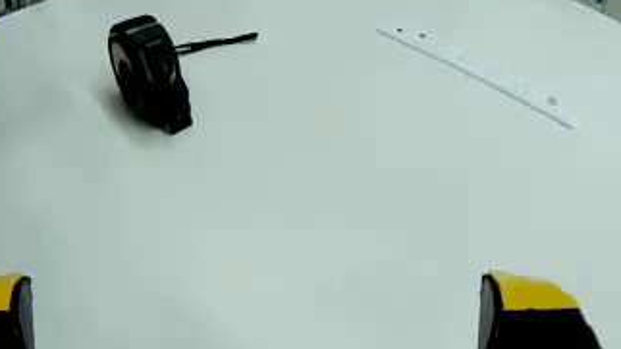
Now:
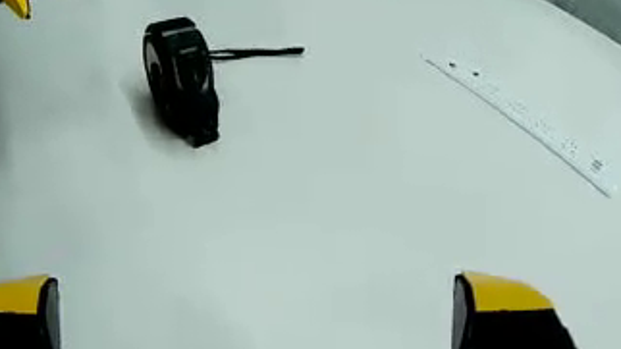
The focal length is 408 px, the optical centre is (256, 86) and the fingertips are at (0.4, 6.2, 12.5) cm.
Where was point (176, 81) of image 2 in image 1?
[146, 74]
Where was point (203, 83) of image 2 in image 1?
[171, 73]
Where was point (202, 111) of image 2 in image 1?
[174, 100]
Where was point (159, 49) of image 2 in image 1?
[125, 46]
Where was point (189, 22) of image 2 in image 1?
[151, 18]
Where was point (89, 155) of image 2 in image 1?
[69, 156]
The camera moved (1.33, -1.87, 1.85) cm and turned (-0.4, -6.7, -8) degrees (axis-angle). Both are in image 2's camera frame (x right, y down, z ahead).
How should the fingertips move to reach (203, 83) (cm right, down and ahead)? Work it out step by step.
Match in image 1: (171, 73)
Lens distortion: small
Corrected for the turn = (171, 73) rotated by (0.4, 6.7, 8) degrees = (222, 62)
Disparity in y = 62 - 83 = -21 px
Pixels from centre = 62 - 86 = -24 px
Depth = (focal length * move down - pixels from centre * move ahead) / disparity = (408 * (-1.87) - (-24) * 1.85) / (-21) = (-762.96 - (-44.4)) / (-21) = -718.56 / (-21) = 34.2 cm
Right of the camera = (x - centre x) * depth / focal length = (203 - 256) * 34.2 / 408 = -4.4 cm
Down from the camera = (y - centre y) * depth / focal length = (83 - 86) * 34.2 / 408 = -0.3 cm
From the fingertips = (right, down, depth) - fingertips = (-4.4, -0.3, 34.2) - (0.4, 6.2, 12.5) = (-4.8, -6.5, 21.7) cm
If I closed now, would that point be between the fingertips? no
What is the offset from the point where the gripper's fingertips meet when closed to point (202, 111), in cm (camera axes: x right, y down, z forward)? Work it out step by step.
Match in image 1: (174, 100)
Lens distortion: small
Corrected for the turn = (174, 100) rotated by (0.4, 6.7, 8) degrees = (222, 89)
Disparity in y = 89 - 111 = -22 px
Pixels from centre = 89 - 86 = 3 px
Depth = (focal length * move down - pixels from centre * move ahead) / disparity = (408 * (-1.87) - 3 * 1.85) / (-22) = (-762.96 - 5.55) / (-22) = -768.51 / (-22) = 34.9 cm
Right of the camera = (x - centre x) * depth / focal length = (202 - 256) * 34.9 / 408 = -4.6 cm
Down from the camera = (y - centre y) * depth / focal length = (111 - 86) * 34.9 / 408 = 2.1 cm
From the fingertips = (right, down, depth) - fingertips = (-4.6, 2.1, 34.9) - (0.4, 6.2, 12.5) = (-5.0, -4.1, 22.4) cm
If I closed now, would that point be between the fingertips? no
